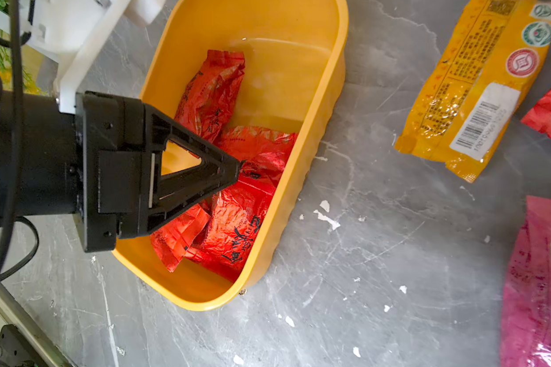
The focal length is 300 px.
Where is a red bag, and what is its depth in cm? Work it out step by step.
Pixel: (208, 102)
Opposite edges: (190, 80), (235, 101)
Apparent size = √((235 − 190)² + (101 − 80)²) = 50 px
Physical size ≈ 4.5 cm
Depth = focal length × physical size / apparent size = 300 × 4.5 / 50 = 27.0 cm
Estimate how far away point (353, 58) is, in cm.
25.2
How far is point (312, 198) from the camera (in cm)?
25.4
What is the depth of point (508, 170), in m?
0.197
